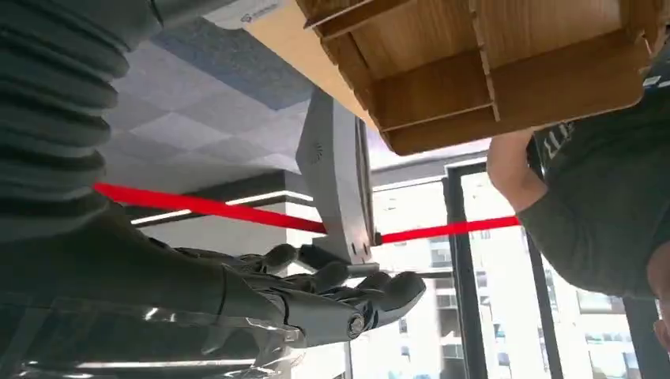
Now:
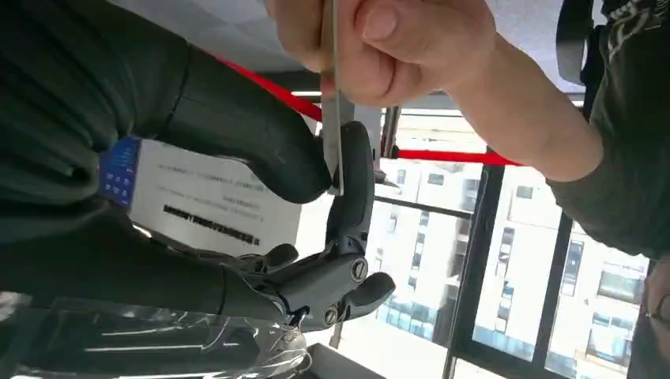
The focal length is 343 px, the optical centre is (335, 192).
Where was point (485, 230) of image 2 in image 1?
[463, 280]
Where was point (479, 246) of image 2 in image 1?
[462, 297]
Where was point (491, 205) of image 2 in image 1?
[461, 255]
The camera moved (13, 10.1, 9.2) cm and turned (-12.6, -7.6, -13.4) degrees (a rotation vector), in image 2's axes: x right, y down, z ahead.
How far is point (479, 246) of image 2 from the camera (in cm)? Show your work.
In image 1: (462, 297)
Lens distortion: small
Corrected for the turn = (462, 297) rotated by (12.6, 7.6, 13.4) degrees = (488, 254)
Parallax in x = 488 - 479 = 9 px, too small to triangulate
Estimated depth ≈ 331.3 cm
